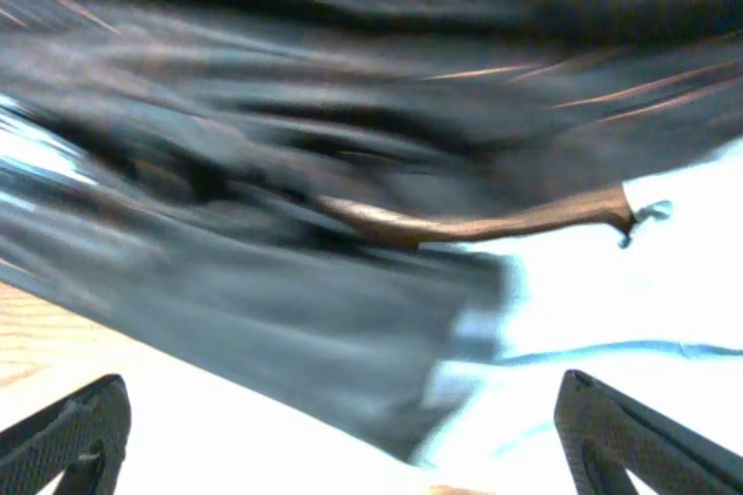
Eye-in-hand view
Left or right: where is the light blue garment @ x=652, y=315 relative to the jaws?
right

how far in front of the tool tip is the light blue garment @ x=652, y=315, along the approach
~13.1 centimetres

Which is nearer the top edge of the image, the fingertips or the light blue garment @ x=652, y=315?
the light blue garment @ x=652, y=315

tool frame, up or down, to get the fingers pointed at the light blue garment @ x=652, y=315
down

